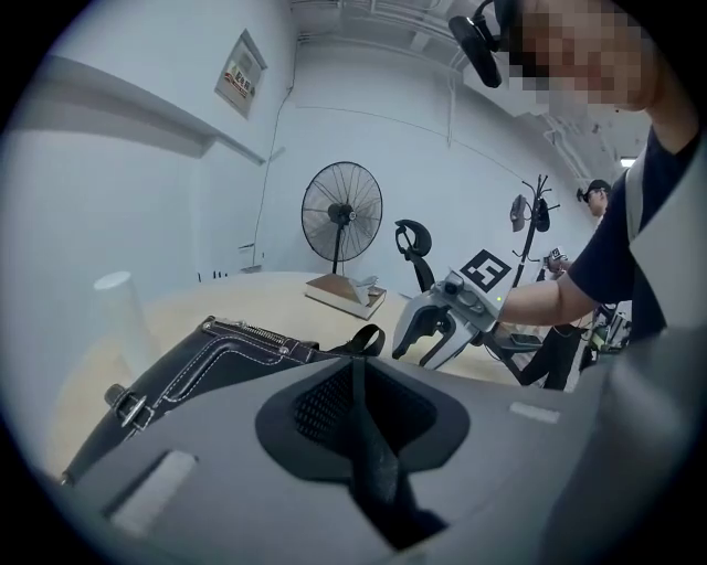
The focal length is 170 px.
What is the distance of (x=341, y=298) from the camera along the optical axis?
469mm

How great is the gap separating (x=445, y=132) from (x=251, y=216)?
84.24 inches

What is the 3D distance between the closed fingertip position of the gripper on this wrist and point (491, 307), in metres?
0.18

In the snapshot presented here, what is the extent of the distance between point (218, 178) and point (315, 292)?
43.40 inches

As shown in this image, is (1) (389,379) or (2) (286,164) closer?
(1) (389,379)

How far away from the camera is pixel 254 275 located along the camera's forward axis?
629mm

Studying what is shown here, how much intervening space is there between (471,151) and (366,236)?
163.3 cm

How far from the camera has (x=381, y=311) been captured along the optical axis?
514 millimetres

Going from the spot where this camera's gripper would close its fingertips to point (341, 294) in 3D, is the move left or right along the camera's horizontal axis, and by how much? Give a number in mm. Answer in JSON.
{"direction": "left", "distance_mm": 50}

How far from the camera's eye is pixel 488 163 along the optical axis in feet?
4.63

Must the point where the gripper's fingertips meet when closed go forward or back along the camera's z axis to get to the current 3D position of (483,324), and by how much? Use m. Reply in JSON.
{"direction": "forward", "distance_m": 0.073}

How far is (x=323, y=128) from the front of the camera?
1.25 meters

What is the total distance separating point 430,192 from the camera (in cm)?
150.7

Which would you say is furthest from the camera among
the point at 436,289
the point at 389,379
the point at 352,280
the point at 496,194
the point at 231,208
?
the point at 496,194

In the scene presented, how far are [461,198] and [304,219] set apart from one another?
1.63m

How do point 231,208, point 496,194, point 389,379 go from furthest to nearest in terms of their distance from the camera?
1. point 496,194
2. point 231,208
3. point 389,379

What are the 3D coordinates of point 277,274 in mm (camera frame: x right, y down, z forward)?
(-334, -16, 671)

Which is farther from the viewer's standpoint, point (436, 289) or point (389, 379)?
point (436, 289)

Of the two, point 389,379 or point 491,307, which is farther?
point 491,307

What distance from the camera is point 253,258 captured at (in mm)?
1396

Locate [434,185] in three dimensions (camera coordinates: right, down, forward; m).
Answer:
(0.807, -0.950, 1.490)

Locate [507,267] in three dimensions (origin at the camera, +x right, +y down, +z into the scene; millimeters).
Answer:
(202, -14, 176)

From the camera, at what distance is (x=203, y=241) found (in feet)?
2.75

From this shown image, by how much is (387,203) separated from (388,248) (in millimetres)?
447

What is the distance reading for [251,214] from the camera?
1.24 m

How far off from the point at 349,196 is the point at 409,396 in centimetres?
135.7

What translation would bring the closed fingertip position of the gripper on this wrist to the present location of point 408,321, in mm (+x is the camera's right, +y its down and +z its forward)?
(65, 8, 114)
